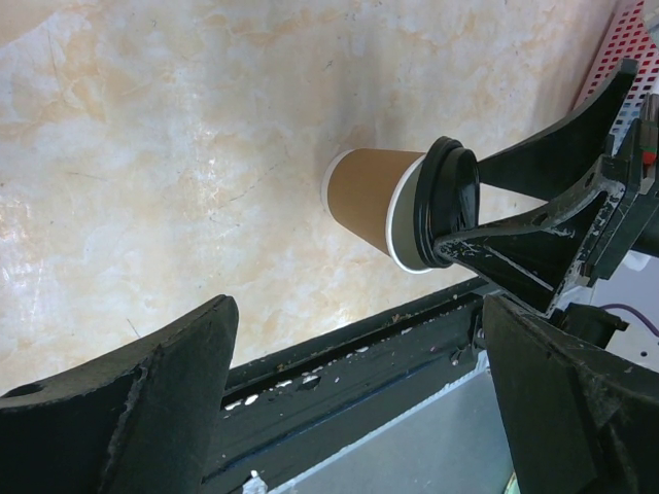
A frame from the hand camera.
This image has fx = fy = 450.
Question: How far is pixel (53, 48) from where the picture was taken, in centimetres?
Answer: 22.7

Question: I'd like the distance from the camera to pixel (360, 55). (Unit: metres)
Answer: 0.338

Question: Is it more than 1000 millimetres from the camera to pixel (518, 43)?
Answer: no

